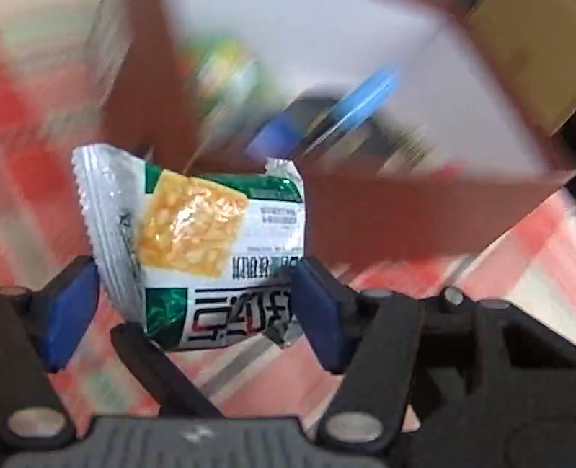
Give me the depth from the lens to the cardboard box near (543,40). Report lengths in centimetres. 115.3 cm
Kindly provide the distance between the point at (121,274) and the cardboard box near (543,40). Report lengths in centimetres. 131.0 cm
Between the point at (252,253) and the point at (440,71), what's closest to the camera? The point at (252,253)
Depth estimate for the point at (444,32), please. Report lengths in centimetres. 41.7 cm
